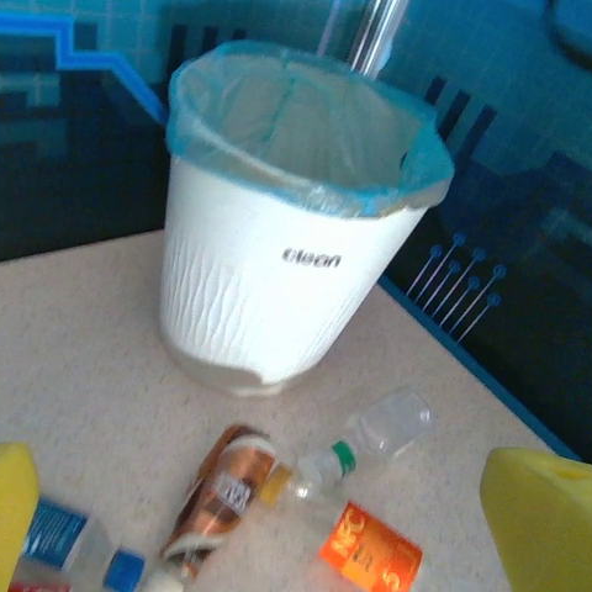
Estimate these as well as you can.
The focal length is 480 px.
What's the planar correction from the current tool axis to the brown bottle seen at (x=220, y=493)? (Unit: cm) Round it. Move 3 centimeters to the left and 27 centimeters down.
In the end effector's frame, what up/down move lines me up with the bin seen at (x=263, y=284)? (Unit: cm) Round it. The up/down move of the end effector in its own frame that lines it up with the bin seen at (x=263, y=284) is 11 centimeters down.
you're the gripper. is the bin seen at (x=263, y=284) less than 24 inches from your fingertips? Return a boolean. true
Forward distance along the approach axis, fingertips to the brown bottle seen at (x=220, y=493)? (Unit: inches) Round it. 9 inches in the pointing direction.
